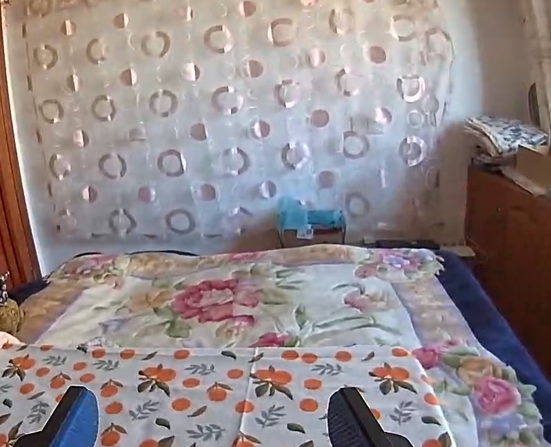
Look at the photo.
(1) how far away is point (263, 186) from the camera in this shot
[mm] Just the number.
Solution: 2141
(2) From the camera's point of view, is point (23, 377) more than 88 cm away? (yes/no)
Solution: No.
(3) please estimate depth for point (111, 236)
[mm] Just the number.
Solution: 2205
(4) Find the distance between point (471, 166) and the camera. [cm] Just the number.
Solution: 204
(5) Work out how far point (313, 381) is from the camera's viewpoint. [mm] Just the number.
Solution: 468
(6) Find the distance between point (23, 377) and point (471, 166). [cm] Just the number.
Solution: 214
